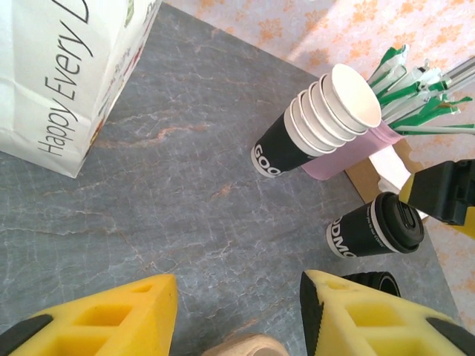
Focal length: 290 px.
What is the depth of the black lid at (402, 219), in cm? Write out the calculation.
Actual size: about 8.1 cm
Edges: (391, 193), (414, 249)
Apparent size = sqrt((414 - 391)^2 + (249 - 193)^2) = 61 px
Depth = focal length * actual size / apparent size = 290 * 8.1 / 61 = 38.5 cm
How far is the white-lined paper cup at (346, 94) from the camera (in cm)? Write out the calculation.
Actual size: about 7.8 cm
Edges: (330, 72), (372, 128)
Apparent size = sqrt((372 - 330)^2 + (128 - 72)^2) = 70 px
Depth = focal length * actual size / apparent size = 290 * 7.8 / 70 = 32.3 cm
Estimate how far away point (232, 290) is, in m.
0.348
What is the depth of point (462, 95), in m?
0.732
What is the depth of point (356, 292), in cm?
7.3
